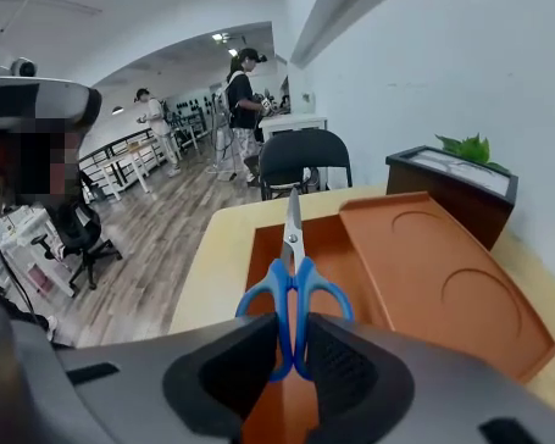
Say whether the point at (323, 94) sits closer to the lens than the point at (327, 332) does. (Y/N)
N

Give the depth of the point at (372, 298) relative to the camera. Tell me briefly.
The point at (372, 298) sits about 0.194 meters away.

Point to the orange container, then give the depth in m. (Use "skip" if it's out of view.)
(436, 279), 0.132 meters

